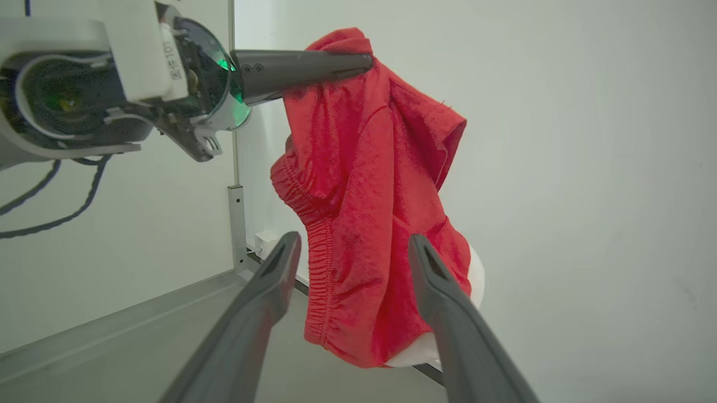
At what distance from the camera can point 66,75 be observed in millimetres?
115

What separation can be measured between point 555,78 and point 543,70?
0.080ft

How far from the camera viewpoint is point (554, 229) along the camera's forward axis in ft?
1.530

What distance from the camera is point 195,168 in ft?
2.511

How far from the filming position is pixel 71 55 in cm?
11.0

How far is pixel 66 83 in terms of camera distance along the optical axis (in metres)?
0.117

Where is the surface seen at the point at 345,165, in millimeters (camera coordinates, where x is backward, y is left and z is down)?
(-167, 6, -36)

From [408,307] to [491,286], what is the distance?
477 mm

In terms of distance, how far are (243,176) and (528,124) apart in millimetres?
977

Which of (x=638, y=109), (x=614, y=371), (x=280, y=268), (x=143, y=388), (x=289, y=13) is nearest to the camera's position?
(x=280, y=268)

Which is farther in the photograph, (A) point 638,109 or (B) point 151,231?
(B) point 151,231

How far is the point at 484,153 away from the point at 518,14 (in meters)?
0.227

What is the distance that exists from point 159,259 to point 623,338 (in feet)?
3.488

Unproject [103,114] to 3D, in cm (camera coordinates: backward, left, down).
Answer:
(-12.7, 12.2, -5.3)

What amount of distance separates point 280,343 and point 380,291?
73.0 cm

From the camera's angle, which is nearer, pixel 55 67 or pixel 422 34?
pixel 55 67

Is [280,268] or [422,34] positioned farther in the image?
[422,34]

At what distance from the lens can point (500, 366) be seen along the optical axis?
58mm

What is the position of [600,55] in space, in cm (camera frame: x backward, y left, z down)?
(-37.6, -36.1, -24.9)

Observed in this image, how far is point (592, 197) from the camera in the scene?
0.421 meters

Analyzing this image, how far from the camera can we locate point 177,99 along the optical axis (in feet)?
0.390

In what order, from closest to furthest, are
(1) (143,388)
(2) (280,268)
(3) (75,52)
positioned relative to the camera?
(2) (280,268), (3) (75,52), (1) (143,388)

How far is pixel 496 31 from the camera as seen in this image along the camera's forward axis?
0.454 meters
